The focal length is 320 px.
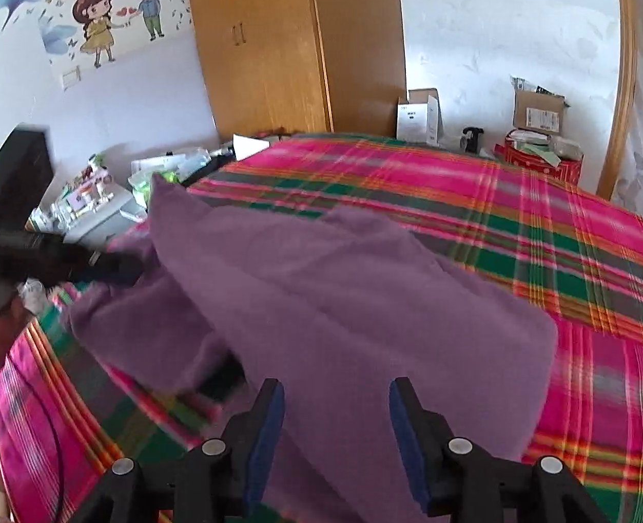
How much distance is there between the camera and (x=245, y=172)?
50.5 centimetres

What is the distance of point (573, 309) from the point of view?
0.206 metres

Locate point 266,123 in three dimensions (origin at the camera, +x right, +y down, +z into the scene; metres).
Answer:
(-0.244, -0.612, 1.282)

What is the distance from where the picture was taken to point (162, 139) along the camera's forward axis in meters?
1.399

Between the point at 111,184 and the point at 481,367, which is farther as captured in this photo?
the point at 111,184

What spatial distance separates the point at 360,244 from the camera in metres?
0.234

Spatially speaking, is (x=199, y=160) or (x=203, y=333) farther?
(x=199, y=160)

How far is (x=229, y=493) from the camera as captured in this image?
55 millimetres

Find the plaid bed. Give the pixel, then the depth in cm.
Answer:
(598, 262), 24.4 cm

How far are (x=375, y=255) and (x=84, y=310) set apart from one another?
0.293 metres

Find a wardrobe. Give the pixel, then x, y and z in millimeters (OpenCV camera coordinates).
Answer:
(279, 41), at (-164, -830, 961)

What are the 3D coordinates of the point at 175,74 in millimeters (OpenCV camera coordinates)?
(-747, -980, 1278)

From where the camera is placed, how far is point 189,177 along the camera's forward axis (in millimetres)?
846

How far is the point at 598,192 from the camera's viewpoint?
908 millimetres

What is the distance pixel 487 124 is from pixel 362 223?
1.260 m

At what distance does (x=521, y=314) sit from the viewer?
0.586ft

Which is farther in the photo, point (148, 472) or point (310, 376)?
point (310, 376)

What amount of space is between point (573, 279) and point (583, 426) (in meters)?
0.155

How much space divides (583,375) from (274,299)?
0.228m
